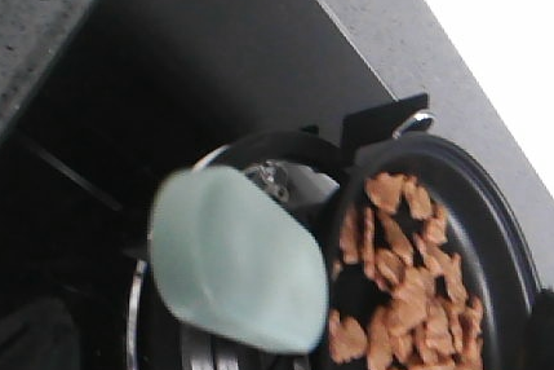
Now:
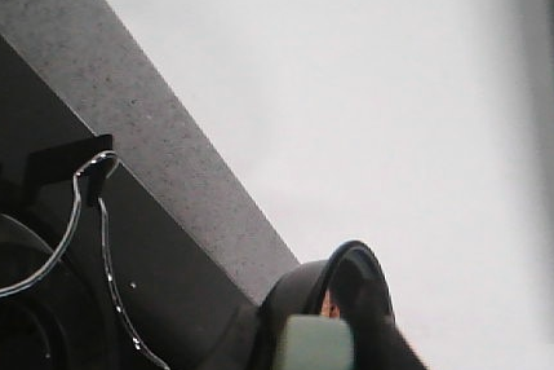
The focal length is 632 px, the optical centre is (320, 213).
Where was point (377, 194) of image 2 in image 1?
out of view
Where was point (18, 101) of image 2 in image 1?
[331, 65]
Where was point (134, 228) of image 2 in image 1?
hidden
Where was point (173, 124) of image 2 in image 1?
[458, 85]
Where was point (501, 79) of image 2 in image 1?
out of view
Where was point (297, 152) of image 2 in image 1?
out of view
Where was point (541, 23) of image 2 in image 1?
out of view
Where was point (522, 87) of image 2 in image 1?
out of view
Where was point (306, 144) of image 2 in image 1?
out of view
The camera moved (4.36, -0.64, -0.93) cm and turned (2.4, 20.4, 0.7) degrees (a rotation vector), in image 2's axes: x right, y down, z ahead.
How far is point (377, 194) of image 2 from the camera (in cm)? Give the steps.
Same point in image 1: out of view, so can't triangulate
Estimated depth ≈ 58.6 cm
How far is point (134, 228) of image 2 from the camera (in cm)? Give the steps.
Same point in image 1: hidden, so can't triangulate
Estimated depth ≈ 41.8 cm
